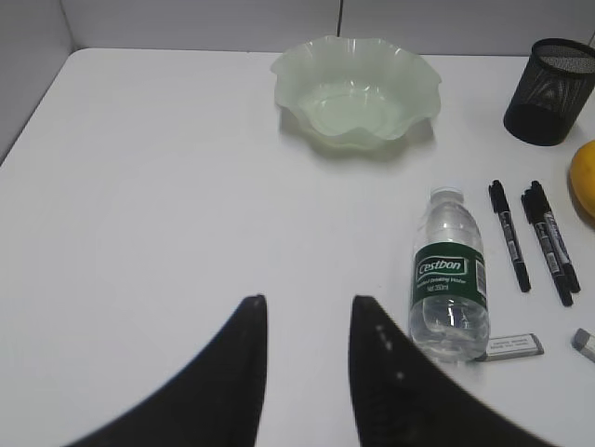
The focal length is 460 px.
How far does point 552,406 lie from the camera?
1.145 feet

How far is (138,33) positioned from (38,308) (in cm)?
46.3

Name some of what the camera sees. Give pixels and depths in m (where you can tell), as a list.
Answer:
- plate [357, 88]: 0.643 m
- water bottle [450, 276]

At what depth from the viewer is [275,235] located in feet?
1.51

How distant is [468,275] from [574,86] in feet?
0.97

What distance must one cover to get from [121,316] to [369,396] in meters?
0.34

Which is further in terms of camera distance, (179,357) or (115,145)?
(115,145)

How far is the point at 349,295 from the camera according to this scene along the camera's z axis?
1.351ft

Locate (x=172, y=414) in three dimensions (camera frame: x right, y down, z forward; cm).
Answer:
(-1.9, 3.1, 6.8)

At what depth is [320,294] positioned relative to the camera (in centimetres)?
41.1

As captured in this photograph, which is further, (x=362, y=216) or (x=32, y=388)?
(x=362, y=216)

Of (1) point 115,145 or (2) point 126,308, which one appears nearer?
(2) point 126,308

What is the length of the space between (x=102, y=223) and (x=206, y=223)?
4.09 inches

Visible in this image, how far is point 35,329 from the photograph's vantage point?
38.2 cm

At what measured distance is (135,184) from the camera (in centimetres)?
50.5

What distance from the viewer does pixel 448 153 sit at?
1.828 ft

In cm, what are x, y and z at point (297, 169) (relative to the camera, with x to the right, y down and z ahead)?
(-0.1, -4.3, 53.0)

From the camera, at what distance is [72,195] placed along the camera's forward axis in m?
0.49
